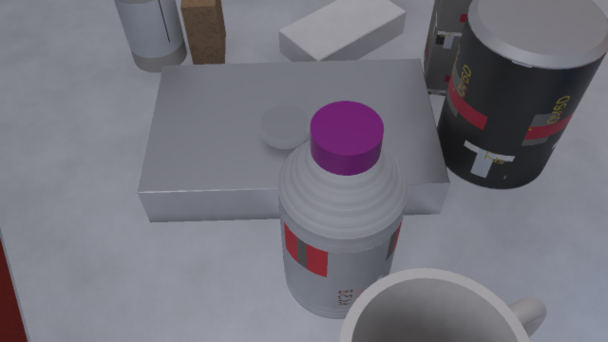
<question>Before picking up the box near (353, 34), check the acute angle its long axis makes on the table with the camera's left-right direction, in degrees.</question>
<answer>39°</answer>
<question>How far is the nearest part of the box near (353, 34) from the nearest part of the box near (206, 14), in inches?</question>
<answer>1.7 inches</answer>
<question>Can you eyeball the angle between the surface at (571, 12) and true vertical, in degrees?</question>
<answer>90°</answer>
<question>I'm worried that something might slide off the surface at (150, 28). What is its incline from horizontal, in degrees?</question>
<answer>90°</answer>
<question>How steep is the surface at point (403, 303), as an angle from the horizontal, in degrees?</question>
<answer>89°</answer>
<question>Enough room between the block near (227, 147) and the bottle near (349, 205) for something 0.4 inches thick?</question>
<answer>No</answer>
